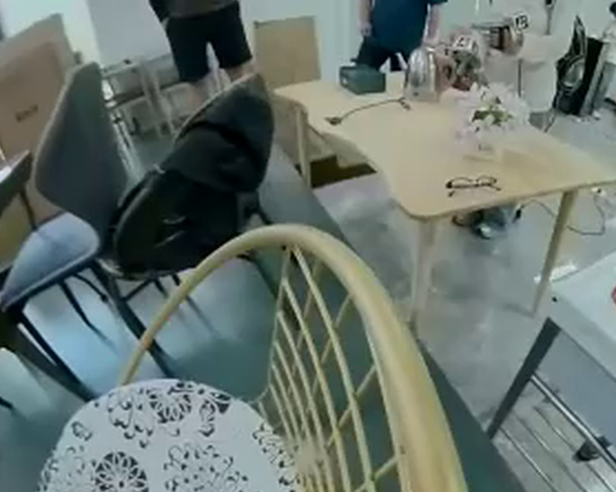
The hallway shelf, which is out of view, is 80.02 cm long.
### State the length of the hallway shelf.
The hallway shelf is 80.02 cm long.

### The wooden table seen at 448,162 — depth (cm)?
89.0cm.

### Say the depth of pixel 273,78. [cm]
380.1cm.

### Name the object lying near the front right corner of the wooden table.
A pair of glasses

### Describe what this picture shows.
A room with a light wooden table holding glasses, flowers and other items, several chairs including one with a lattice back and a patterned white seat, a dark item draped over another chair, and people standing in the background.

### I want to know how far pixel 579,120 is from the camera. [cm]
350.1cm.

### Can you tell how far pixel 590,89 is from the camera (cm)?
334.2cm.

